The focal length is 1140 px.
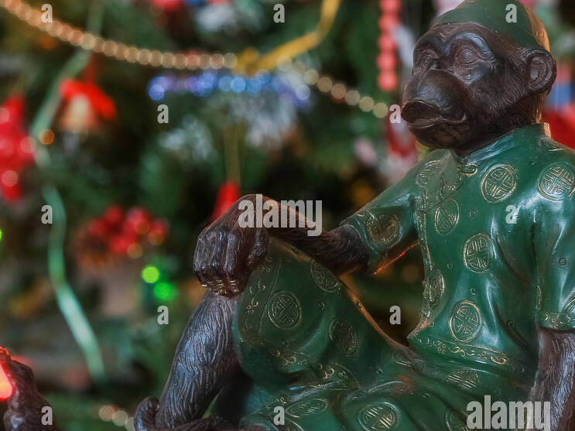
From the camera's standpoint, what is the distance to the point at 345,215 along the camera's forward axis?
7.59 feet

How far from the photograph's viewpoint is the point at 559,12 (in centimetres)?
246

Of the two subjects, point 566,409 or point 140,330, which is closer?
point 566,409

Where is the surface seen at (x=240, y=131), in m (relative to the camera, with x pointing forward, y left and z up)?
(2.18, 0.09, 0.16)

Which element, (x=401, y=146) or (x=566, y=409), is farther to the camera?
(x=401, y=146)

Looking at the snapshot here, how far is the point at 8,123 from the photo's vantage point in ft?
7.36

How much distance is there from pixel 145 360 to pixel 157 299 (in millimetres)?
119

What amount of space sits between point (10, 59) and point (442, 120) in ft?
5.20

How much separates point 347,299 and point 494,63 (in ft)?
0.90

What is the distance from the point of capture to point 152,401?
110 cm

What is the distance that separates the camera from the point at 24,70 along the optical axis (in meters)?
2.38

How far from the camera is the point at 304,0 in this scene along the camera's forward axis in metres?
2.28

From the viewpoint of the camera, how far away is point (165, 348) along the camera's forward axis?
210 centimetres

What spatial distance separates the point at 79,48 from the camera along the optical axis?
2.33 m

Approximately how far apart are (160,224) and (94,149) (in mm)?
229

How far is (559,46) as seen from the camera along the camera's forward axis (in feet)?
7.19

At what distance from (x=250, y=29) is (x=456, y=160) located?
118 centimetres

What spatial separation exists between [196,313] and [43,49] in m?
1.34

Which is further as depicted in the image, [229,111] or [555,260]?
[229,111]

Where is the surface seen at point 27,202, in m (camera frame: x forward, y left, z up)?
(2.31, 0.53, 0.03)

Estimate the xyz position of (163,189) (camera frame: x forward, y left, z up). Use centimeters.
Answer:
(219, 24, 5)
